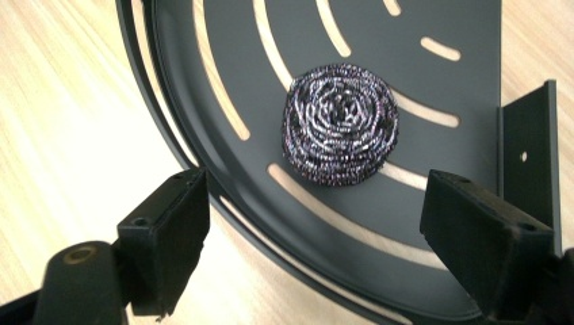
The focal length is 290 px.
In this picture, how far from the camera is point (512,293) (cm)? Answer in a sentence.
The z-distance from the camera to point (512,293) is 6.5 cm.

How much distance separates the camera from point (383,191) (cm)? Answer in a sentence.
The camera sees point (383,191) at a depth of 16.6 cm.

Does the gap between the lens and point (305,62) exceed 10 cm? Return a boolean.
True

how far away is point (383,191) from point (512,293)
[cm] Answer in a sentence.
Point (512,293) and point (383,191) are 10.3 cm apart.

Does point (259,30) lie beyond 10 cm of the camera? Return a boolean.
True

